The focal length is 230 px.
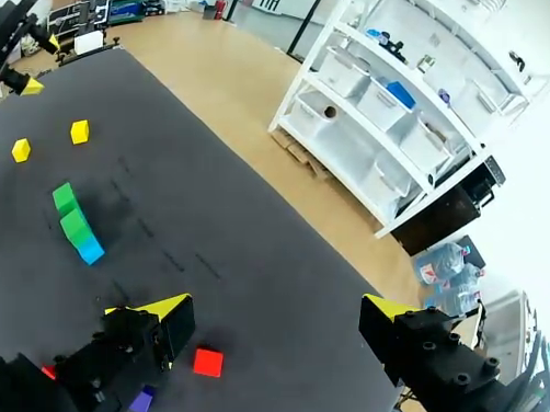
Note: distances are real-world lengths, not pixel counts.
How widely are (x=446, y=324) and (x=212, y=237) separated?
0.307 metres

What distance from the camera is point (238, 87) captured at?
1859mm

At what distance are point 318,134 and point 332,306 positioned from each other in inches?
53.52

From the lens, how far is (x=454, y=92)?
3.333 feet

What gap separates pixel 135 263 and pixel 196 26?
367.6 centimetres

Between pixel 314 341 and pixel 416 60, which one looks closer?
pixel 314 341

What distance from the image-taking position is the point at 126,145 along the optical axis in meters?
0.345

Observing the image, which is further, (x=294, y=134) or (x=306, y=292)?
(x=294, y=134)

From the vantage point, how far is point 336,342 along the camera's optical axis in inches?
11.96

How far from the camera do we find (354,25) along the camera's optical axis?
46.10 inches

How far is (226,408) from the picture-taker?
0.200m

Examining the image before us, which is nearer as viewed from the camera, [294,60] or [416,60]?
[416,60]

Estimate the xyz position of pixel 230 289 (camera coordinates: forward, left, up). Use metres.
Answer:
(0.295, 0.061, -0.113)

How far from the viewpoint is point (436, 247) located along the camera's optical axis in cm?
138.3

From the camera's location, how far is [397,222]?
4.443ft

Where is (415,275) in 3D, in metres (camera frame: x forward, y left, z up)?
(1.438, -1.044, -0.510)

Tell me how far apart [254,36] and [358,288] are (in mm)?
3766
